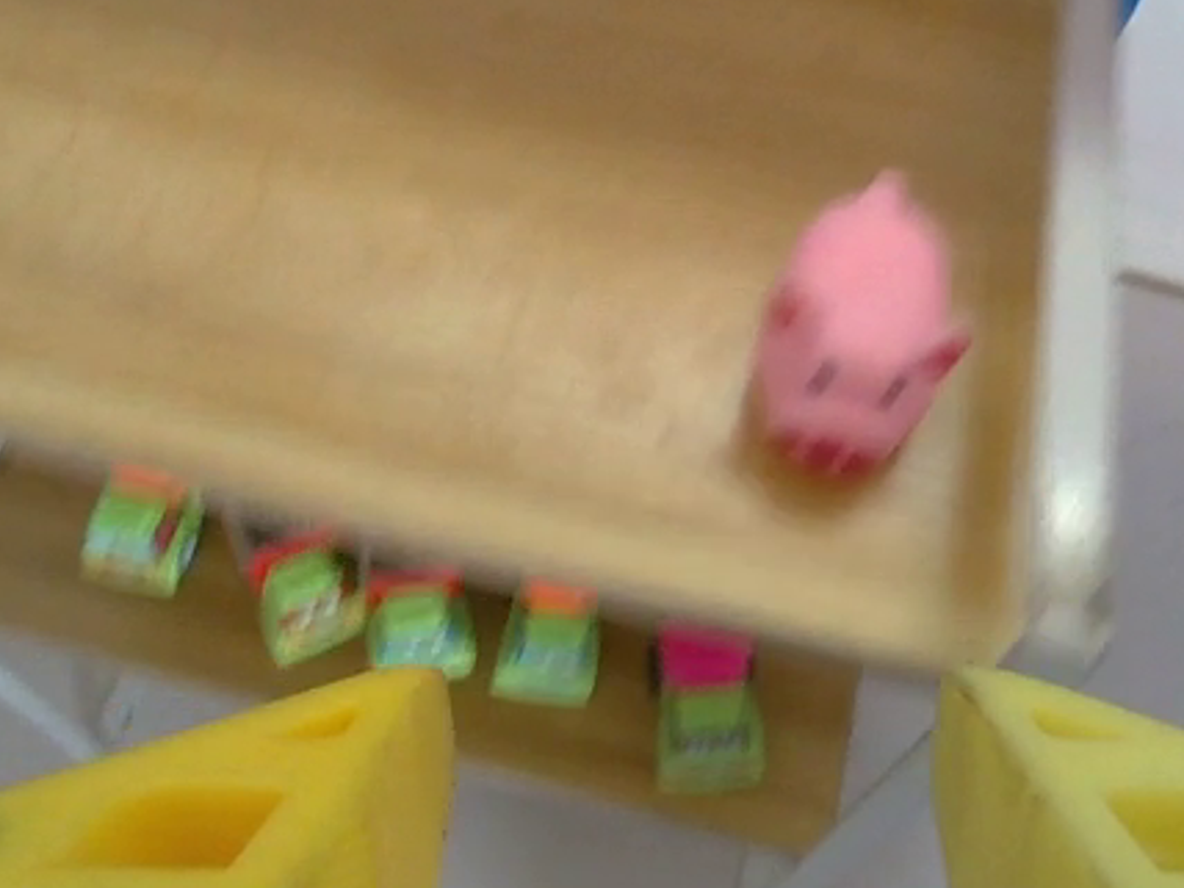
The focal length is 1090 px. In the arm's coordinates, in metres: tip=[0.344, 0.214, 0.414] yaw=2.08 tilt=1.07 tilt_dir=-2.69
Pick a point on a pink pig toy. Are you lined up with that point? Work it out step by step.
Pink pig toy: pixel (861, 344)
Where the gripper would land if lowered vertically: (645, 852)
Offset right in the picture ≈ 0.030 m
Offset up in the picture ≈ 0.069 m
Picture right, in the arm's axes = (cos(yaw), sin(yaw)) = (cos(2.08), sin(2.08)) = (-0.487, 0.873)
Picture up, in the arm's axes = (-sin(yaw), cos(yaw)) = (-0.873, -0.487)
Move = offset right · picture right + offset up · picture up = 0.030 · (-0.487, 0.873) + 0.069 · (-0.873, -0.487) = (-0.075, -0.007) m
Goal = tip + move = (0.344, 0.214) + (-0.075, -0.007) = (0.269, 0.207) m
Distance to move = √((-0.075)² + (-0.007)²) = 0.075 m
Lined up (within 0.02 m)? 0.075 ≥ 0.02, so no
